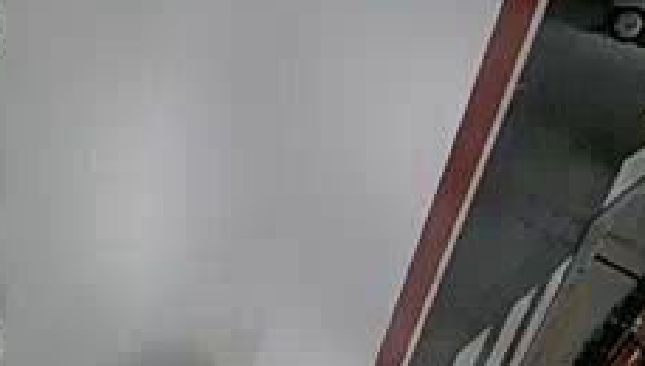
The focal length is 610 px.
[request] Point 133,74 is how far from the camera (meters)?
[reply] around 0.215 metres
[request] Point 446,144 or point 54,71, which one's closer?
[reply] point 54,71
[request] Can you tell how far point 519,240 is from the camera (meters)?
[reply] around 4.201 metres
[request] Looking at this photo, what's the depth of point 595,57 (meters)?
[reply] around 3.694 metres
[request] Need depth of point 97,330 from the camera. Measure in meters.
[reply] around 0.261 metres
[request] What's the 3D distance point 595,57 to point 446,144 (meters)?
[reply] around 3.601 metres
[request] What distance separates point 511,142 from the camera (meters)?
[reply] around 3.234 metres
